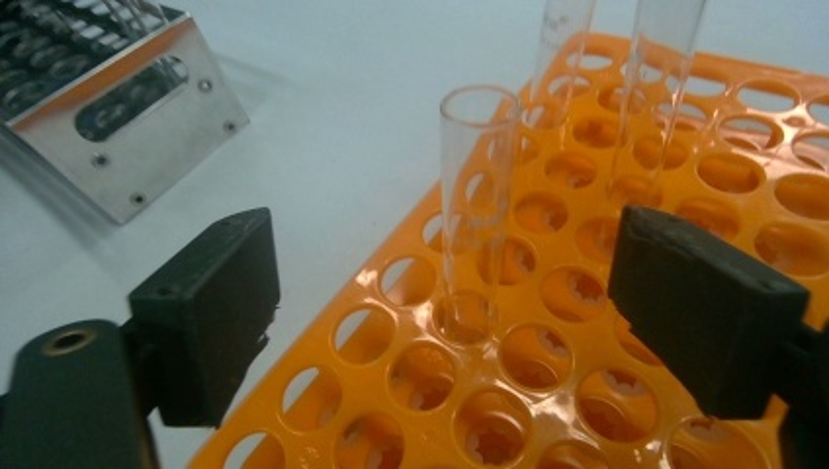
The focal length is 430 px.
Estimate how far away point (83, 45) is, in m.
0.221
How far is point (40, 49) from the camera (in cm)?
22.5
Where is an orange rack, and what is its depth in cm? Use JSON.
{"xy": [560, 397], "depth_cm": 10.8}
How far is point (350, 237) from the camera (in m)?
0.212
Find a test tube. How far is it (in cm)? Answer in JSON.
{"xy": [479, 108], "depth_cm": 8.0}
